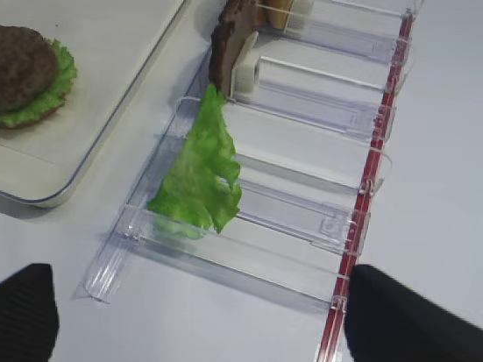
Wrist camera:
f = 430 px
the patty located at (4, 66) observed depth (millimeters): 376
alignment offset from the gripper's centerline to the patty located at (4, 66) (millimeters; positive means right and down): -172, -36
